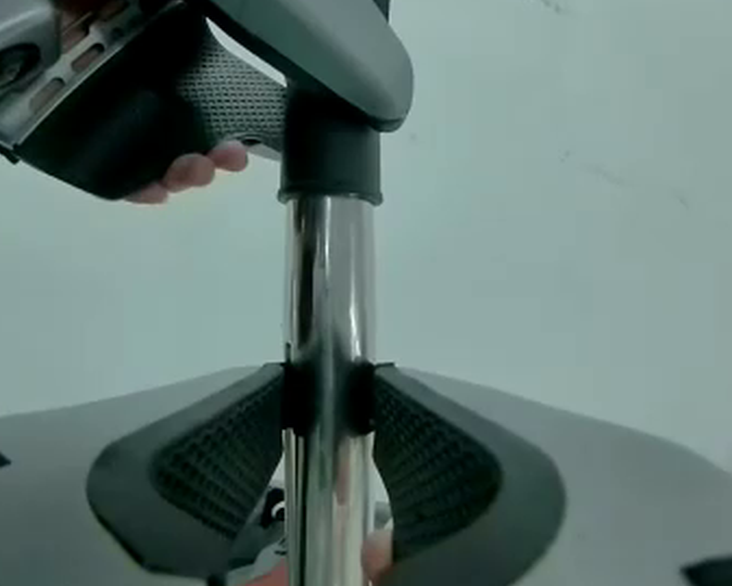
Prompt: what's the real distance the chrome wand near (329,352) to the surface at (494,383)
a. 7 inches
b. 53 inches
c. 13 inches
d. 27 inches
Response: c

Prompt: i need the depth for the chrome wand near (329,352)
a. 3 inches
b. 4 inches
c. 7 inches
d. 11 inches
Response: b

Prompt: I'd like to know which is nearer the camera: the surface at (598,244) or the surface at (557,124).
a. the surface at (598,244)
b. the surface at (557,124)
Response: b

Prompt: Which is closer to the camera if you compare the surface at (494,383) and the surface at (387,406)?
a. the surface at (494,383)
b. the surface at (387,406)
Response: b

